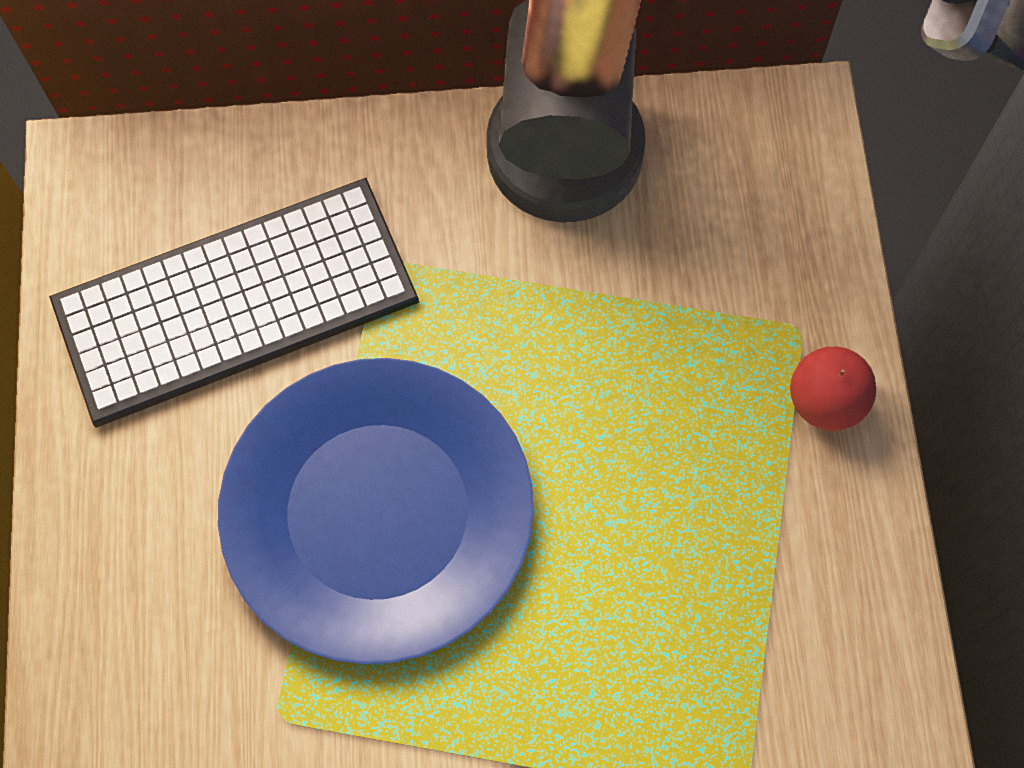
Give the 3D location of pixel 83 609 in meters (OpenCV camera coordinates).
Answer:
(-0.356, 0.188, 1.258)

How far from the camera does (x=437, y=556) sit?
126.3 cm

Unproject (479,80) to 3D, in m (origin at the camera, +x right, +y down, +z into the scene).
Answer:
(-0.034, -0.314, 1.565)

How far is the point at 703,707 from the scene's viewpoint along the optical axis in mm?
1223

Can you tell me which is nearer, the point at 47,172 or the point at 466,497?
the point at 466,497

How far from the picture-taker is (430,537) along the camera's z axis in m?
1.269

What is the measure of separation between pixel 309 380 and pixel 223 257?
145 millimetres

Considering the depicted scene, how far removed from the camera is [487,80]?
1.566 metres

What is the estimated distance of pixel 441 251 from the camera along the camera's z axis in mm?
1366

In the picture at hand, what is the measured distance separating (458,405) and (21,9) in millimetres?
551

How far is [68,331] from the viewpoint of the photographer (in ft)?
4.348

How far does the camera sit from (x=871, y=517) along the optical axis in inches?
50.31

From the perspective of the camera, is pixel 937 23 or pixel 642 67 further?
pixel 642 67

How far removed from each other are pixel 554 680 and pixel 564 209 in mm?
413

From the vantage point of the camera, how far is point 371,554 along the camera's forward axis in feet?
4.148

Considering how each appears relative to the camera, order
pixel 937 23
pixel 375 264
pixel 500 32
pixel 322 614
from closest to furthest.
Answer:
pixel 937 23
pixel 322 614
pixel 375 264
pixel 500 32

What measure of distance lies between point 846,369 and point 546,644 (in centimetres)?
33.6

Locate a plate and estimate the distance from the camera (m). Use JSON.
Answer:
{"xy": [375, 510], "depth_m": 1.277}
